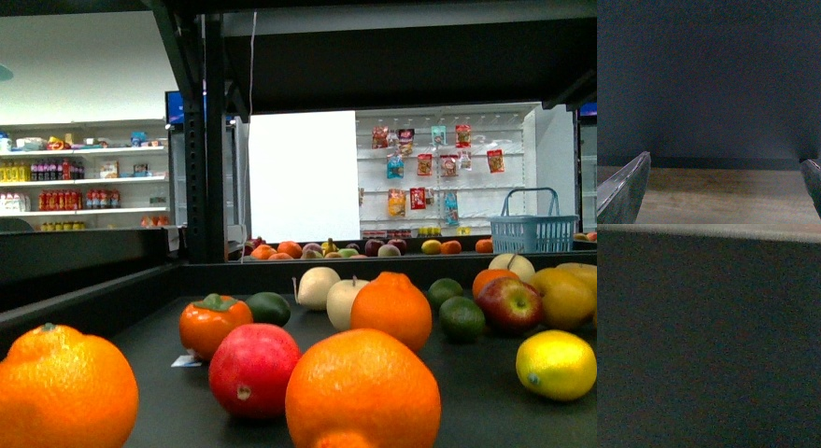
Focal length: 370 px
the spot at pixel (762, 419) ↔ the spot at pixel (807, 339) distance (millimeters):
52
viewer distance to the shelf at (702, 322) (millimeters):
161
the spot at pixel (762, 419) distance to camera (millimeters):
197
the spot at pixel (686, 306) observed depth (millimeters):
156
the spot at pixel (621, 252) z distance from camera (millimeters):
140
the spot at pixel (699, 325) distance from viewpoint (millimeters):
162
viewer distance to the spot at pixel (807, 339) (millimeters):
168
